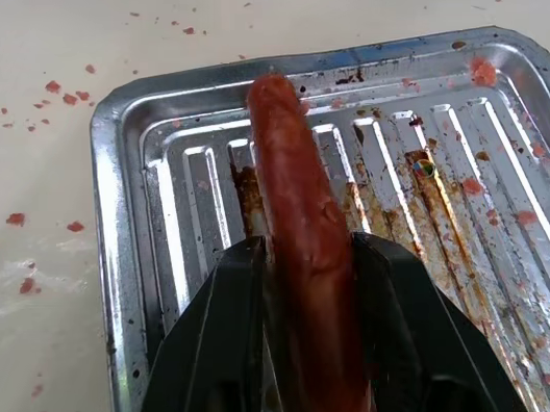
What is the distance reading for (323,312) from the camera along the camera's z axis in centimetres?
8.2

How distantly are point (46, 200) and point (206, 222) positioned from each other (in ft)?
0.146

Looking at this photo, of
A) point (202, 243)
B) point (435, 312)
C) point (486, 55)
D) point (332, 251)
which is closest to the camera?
point (435, 312)

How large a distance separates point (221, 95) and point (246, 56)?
0.074 ft

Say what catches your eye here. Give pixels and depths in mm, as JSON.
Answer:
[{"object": "sausage", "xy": [307, 245], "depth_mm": 85}, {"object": "tray", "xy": [130, 308], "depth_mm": 96}]

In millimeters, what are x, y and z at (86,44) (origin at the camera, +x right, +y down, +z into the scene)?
(-61, -52, 135)

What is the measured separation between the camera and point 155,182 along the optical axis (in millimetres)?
111

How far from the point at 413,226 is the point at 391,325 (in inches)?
1.97

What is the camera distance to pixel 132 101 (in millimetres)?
118

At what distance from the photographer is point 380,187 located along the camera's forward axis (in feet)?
0.377

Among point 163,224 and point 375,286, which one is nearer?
point 375,286

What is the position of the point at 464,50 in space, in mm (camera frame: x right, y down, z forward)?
(61, -51, 131)

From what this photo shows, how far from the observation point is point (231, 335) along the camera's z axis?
0.062 meters

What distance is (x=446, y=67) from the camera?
130mm

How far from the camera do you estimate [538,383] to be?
3.72 inches

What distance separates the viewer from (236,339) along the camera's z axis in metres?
0.062

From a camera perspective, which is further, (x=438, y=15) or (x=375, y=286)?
(x=438, y=15)
